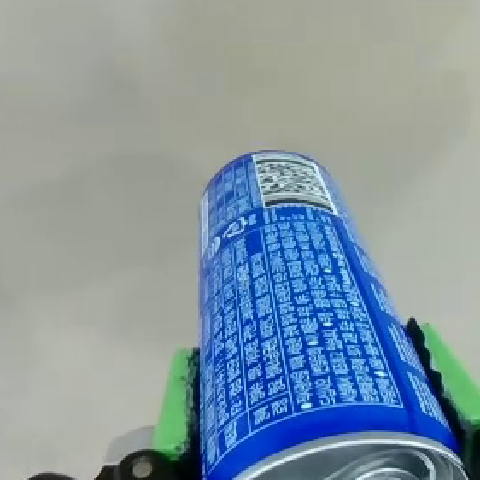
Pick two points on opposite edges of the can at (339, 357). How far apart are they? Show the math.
Physical span ≈ 4.8 cm
Edges: (200, 369), (415, 351)
Apparent span = sqrt((415 - 200)^2 + (369 - 351)^2) = 216 px
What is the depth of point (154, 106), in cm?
25.0
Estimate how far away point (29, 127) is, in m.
0.249
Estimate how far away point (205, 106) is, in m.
0.252
